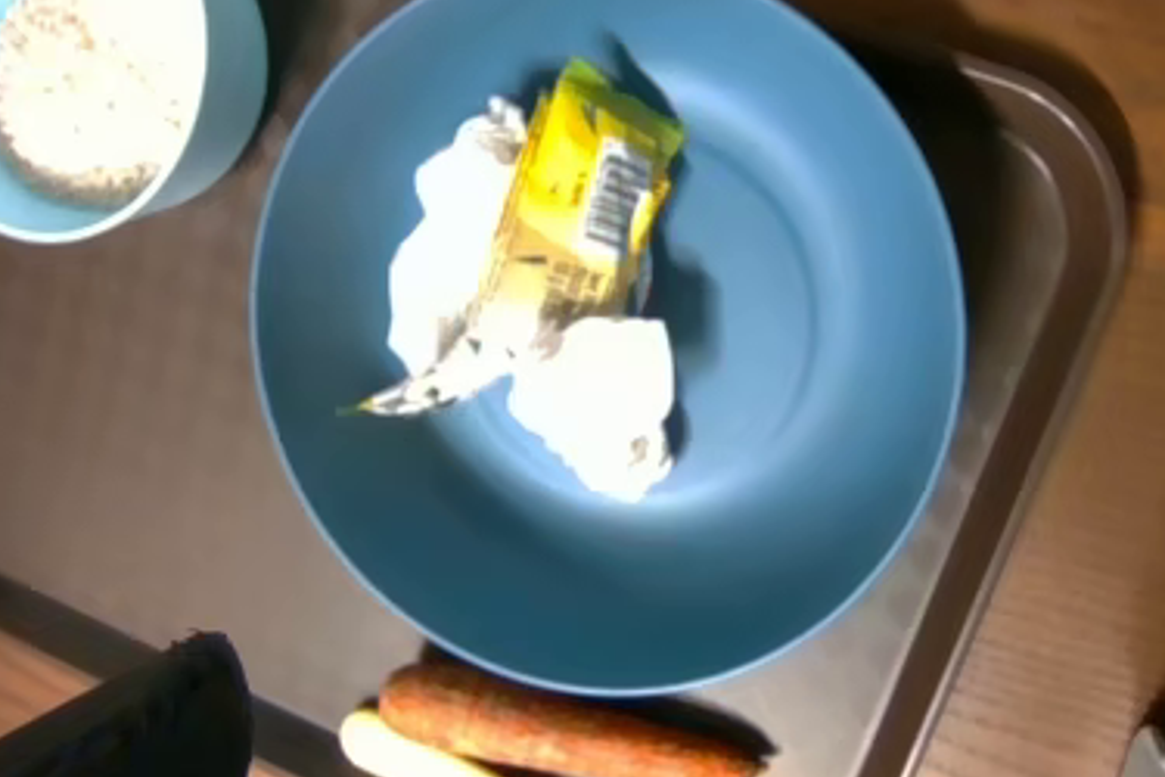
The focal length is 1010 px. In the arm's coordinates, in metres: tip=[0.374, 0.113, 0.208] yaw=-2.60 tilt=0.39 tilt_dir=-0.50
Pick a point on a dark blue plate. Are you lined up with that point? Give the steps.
Dark blue plate: pixel (607, 598)
Going straight down, the gripper lands at: (863, 411)
Offset right in the picture ≈ -0.077 m
Offset up in the picture ≈ -0.061 m
Picture right, in the arm's axes = (cos(yaw), sin(yaw)) = (cos(-2.60), sin(-2.60)) = (-0.857, -0.516)
Picture up, in the arm's axes = (-sin(yaw), cos(yaw)) = (0.516, -0.857)
Move = offset right * picture right + offset up * picture up = -0.077 * (-0.857, -0.516) + (-0.061) * (0.516, -0.857) = (0.035, 0.092) m
New position = tip + move = (0.374, 0.113) + (0.035, 0.092) = (0.409, 0.205) m
Length of the move = sqrt(0.035^2 + 0.092^2) = 0.098 m
Lined up (within 0.02 m)? 0.098 >= 0.02, so no
